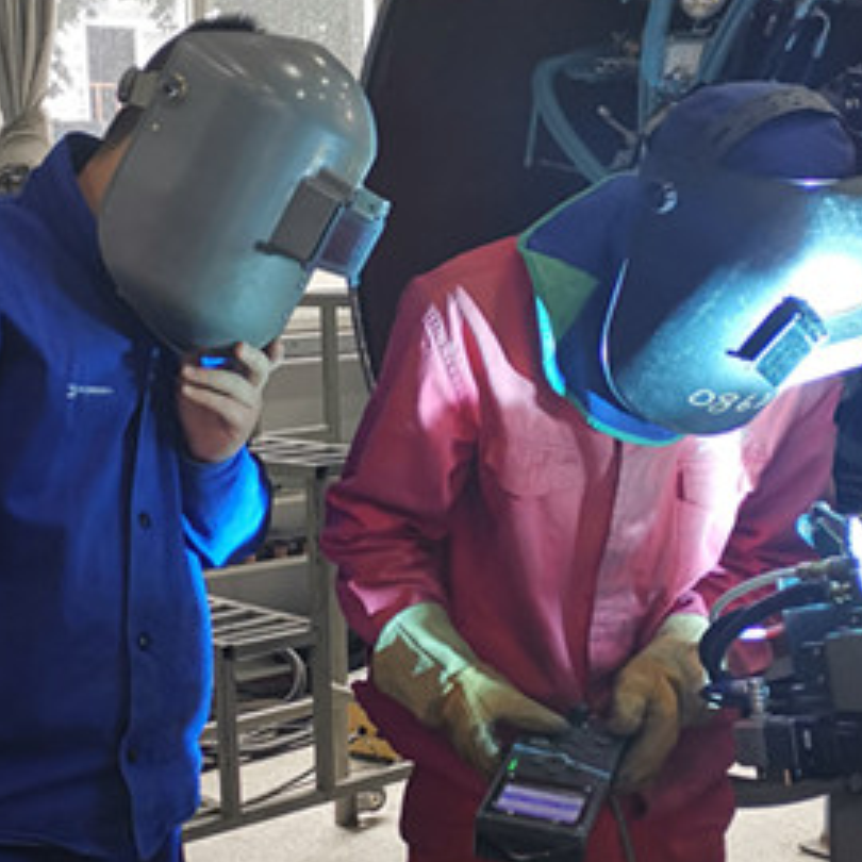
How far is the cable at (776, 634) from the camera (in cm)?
152.0
